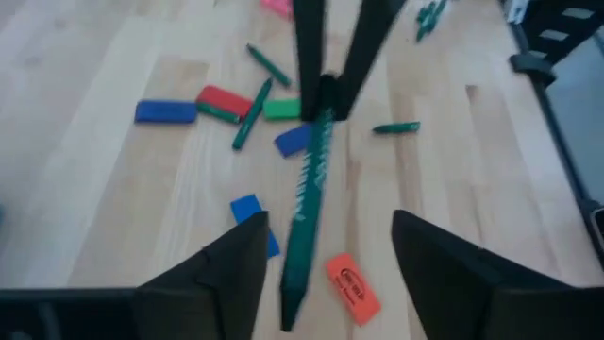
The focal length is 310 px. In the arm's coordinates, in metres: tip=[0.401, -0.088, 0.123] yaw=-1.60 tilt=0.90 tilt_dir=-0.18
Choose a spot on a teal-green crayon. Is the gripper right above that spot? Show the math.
Teal-green crayon: pixel (262, 93)
Going straight down, the gripper lands at: (285, 288)
Error right in the image ≈ -0.030 m
Error up in the image ≈ 0.171 m
Image right, in the arm's axes = (cos(yaw), sin(yaw)) = (cos(-1.60), sin(-1.60)) = (-0.029, -1.000)
Image up, in the arm's axes = (-sin(yaw), cos(yaw)) = (1.000, -0.029)
Move = error right × image right + error up × image up = -0.030 × (-0.029, -1.000) + 0.171 × (1.000, -0.029) = (0.172, 0.025) m
New position = tip + move = (0.401, -0.088) + (0.172, 0.025) = (0.573, -0.063) m
Length of the move = √(0.172² + 0.025²) = 0.174 m
Lined up (within 0.02 m)? 0.174 ≥ 0.02, so no
